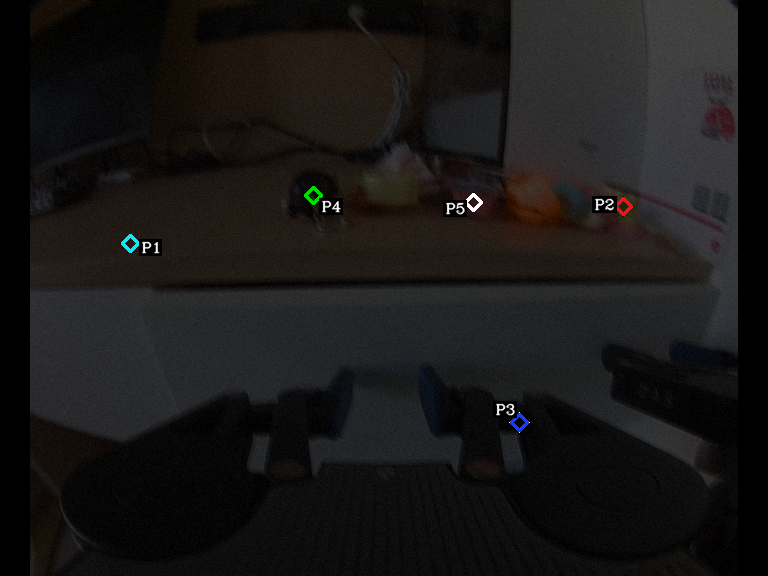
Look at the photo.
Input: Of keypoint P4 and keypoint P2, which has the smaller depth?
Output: keypoint P4
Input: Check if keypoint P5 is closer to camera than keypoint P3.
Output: no
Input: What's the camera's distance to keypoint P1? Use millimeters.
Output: 172 mm
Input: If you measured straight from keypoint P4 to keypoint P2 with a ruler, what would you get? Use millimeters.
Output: 258 mm
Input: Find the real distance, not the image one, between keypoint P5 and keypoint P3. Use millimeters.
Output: 163 mm
